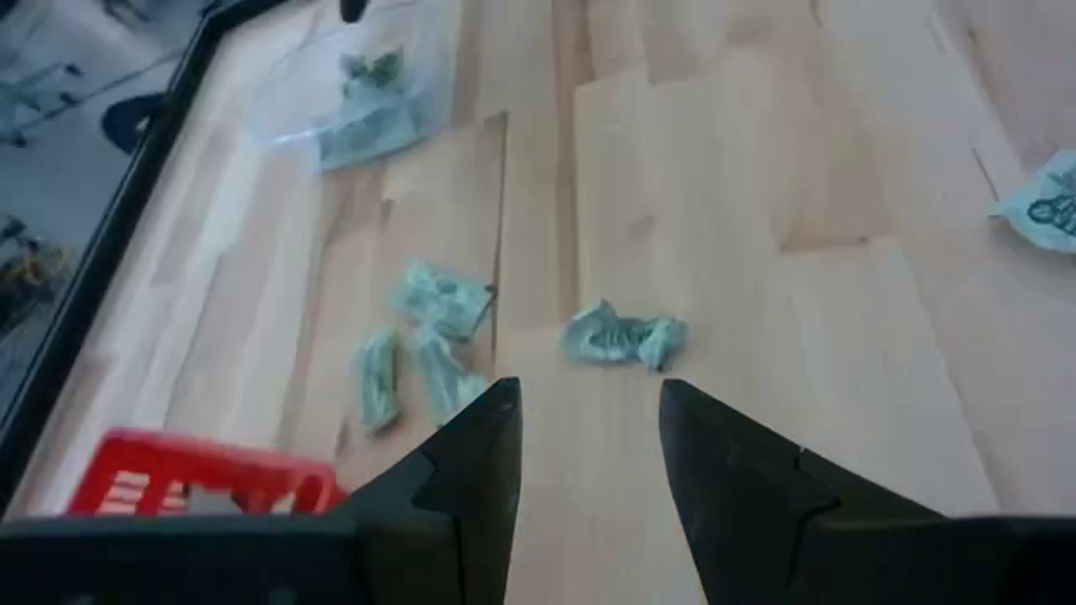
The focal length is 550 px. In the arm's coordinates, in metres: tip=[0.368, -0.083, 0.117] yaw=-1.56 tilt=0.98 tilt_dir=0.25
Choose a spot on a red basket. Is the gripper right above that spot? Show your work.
Red basket: pixel (147, 462)
Spot straight below the gripper: (675, 519)
Offset right in the image ≈ -0.244 m
Offset up in the image ≈ 0.038 m
Image right, in the arm's axes = (cos(yaw), sin(yaw)) = (cos(-1.56), sin(-1.56)) = (0.011, -1.000)
Image up, in the arm's axes = (-sin(yaw), cos(yaw)) = (1.000, 0.011)
Move = offset right * image right + offset up * image up = -0.244 * (0.011, -1.000) + 0.038 * (1.000, 0.011) = (0.035, 0.244) m
New position = tip + move = (0.368, -0.083) + (0.035, 0.244) = (0.403, 0.161) m
Distance to move = sqrt(0.035^2 + 0.244^2) = 0.246 m
Lined up (within 0.02 m)? 0.246 >= 0.02, so no
